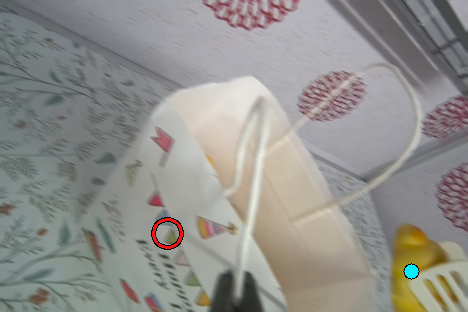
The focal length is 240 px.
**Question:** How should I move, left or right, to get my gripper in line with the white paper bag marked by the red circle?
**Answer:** left

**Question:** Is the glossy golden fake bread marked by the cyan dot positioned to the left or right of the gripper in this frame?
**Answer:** right

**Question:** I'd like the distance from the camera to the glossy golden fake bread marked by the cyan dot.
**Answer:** ~23.6 centimeters

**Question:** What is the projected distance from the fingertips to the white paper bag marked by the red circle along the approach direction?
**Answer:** ~6.6 centimeters

